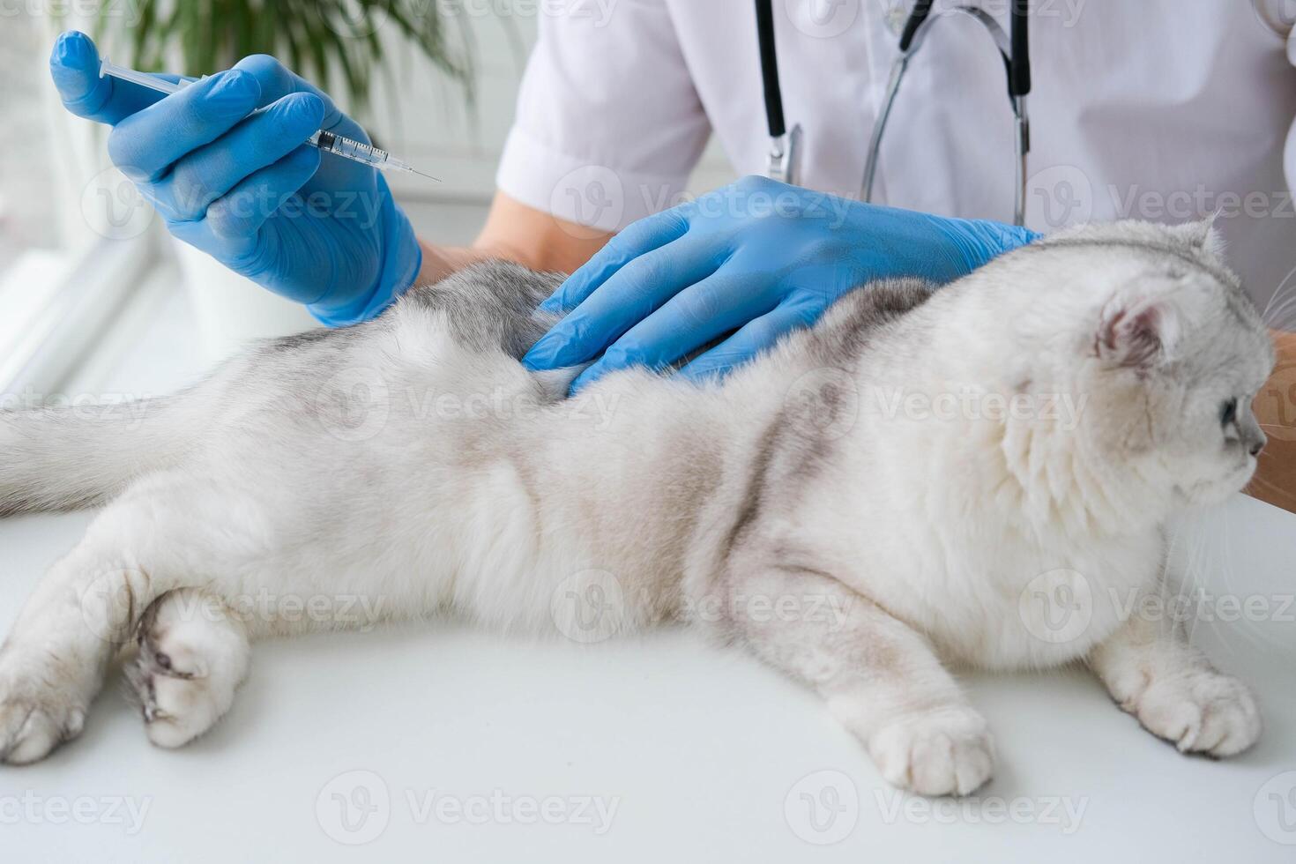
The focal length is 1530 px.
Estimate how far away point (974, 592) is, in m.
0.426
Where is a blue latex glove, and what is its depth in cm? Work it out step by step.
Position in the image: (744, 275)
Opposite edges: (523, 361), (1031, 232)
Size in pixels = sqrt((1031 - 523)^2 + (361 - 232)^2) = 524 px
Real size: about 17.7 cm
Depth = focal length * real size / size in pixels = 1530 * 17.7 / 524 = 51.7 cm
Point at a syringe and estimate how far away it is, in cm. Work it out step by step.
Position in the image: (314, 140)
Opposite edges: (99, 65), (438, 182)
Size in pixels = sqrt((438 - 99)^2 + (182 - 65)^2) = 359 px
Real size: about 12.2 cm
Depth = focal length * real size / size in pixels = 1530 * 12.2 / 359 = 52.0 cm
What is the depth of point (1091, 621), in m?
0.427
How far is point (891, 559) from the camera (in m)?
0.429
